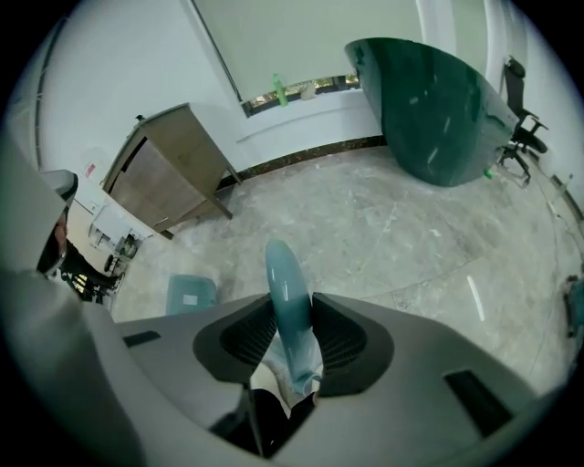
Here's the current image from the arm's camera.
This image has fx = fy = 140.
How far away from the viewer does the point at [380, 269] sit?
46.8 cm from the camera.
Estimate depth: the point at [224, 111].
About 69.9 cm.
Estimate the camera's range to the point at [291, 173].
Close to 100.3 cm.
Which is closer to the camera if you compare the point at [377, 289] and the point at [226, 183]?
The point at [377, 289] is in front.
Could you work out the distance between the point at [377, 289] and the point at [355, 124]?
That's roughly 105.7 cm.
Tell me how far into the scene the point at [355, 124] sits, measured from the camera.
The point at [355, 124] sits about 80.6 cm away.
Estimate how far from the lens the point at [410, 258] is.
It's roughly 44.8 cm from the lens.
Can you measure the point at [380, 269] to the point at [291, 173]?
Approximately 86.3 cm.
